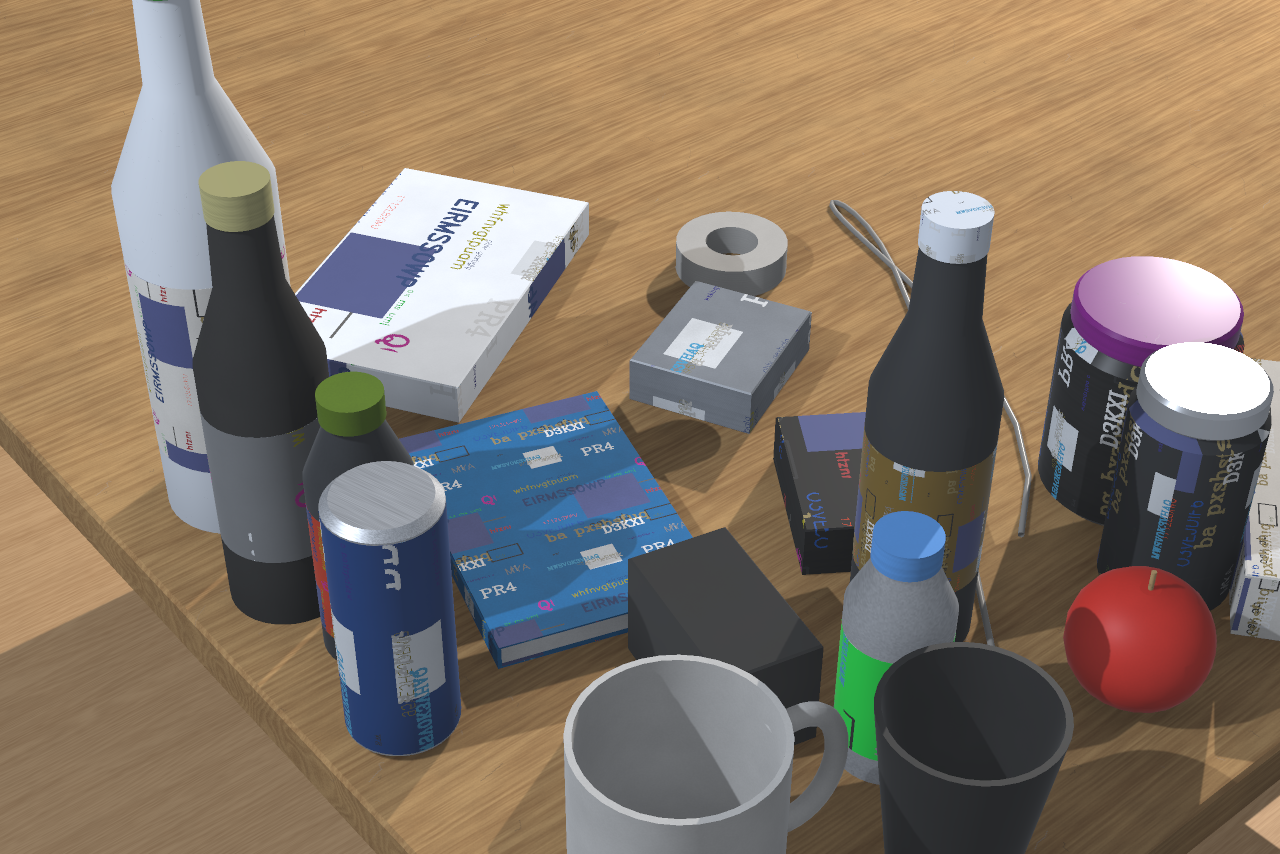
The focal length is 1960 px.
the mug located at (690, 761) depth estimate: 82.0 cm
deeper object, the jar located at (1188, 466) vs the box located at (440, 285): the box
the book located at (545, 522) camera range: 98.7 cm
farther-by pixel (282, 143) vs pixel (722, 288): 18.6 cm
